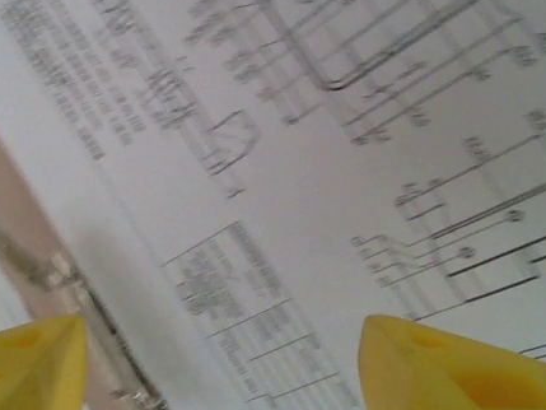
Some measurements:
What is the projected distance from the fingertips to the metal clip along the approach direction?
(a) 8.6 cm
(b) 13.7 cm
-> a
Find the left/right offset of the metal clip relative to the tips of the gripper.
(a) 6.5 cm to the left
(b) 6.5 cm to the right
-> a
